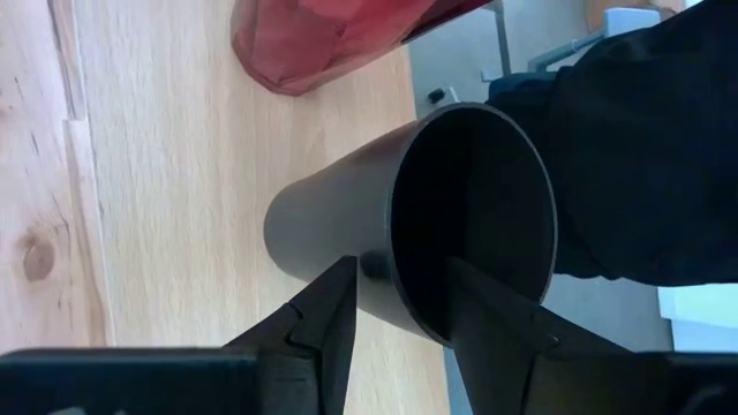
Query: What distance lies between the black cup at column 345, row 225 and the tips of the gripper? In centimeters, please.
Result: 2.4 cm.
